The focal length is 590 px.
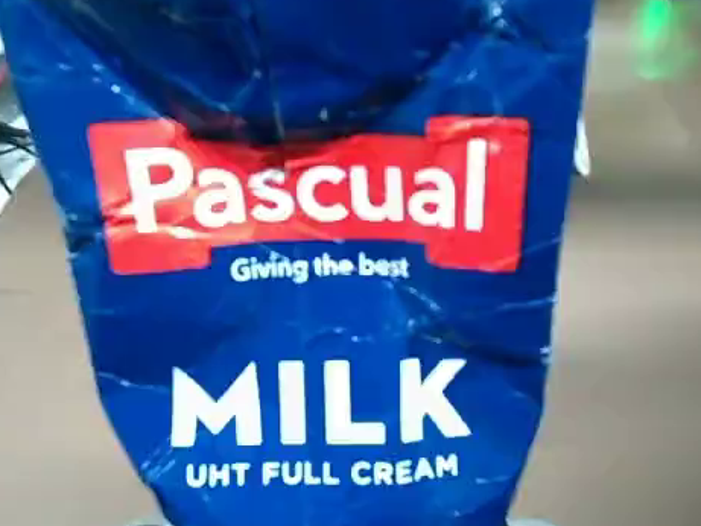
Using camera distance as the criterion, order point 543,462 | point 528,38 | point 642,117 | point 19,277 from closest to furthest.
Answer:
point 528,38, point 543,462, point 19,277, point 642,117

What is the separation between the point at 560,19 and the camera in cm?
6.4

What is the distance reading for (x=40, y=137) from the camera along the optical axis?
0.228 feet

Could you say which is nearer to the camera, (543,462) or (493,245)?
(493,245)

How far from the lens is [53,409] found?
1.714 feet

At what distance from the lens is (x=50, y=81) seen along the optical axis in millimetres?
68

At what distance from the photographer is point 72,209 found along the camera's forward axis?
0.07 metres

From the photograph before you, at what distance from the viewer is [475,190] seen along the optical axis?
6.9 cm

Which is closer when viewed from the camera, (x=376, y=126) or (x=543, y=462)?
(x=376, y=126)

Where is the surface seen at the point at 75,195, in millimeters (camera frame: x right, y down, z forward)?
(-32, -8, 70)

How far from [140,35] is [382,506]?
65 mm

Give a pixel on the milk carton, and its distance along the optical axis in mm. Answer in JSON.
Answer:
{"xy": [329, 221], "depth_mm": 70}

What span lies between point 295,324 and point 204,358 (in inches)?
0.49

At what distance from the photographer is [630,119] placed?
797mm

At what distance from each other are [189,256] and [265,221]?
10 mm

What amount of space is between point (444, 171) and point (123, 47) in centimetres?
3.8

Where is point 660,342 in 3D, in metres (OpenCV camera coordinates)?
(0.293, 0.075, 0.537)

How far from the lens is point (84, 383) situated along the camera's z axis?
540 mm
